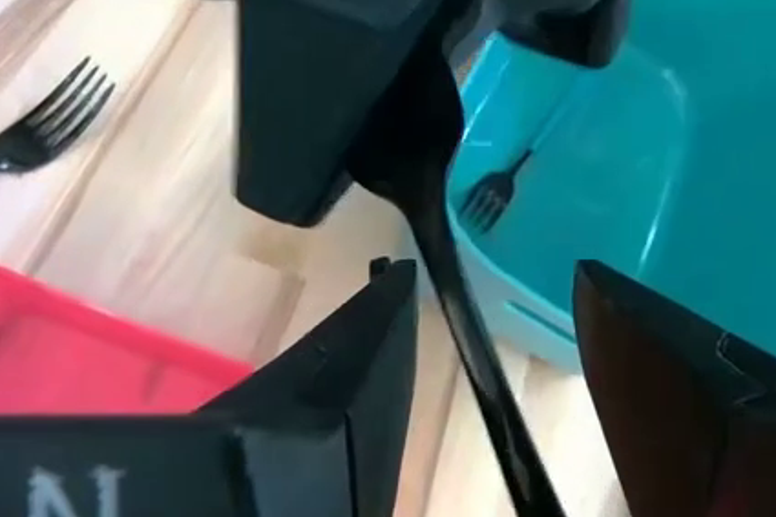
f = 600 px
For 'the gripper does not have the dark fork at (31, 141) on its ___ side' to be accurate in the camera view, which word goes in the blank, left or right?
right

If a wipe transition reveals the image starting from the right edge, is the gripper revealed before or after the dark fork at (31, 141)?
before

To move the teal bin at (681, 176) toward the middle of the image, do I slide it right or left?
left

